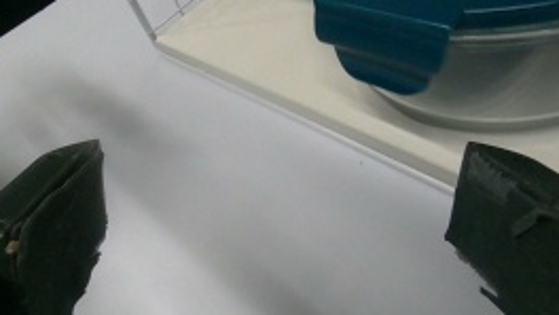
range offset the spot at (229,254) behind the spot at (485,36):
2.4 inches
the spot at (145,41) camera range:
13.6 inches
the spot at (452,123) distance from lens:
7.6 inches
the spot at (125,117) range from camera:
11.3 inches
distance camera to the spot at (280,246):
7.8 inches
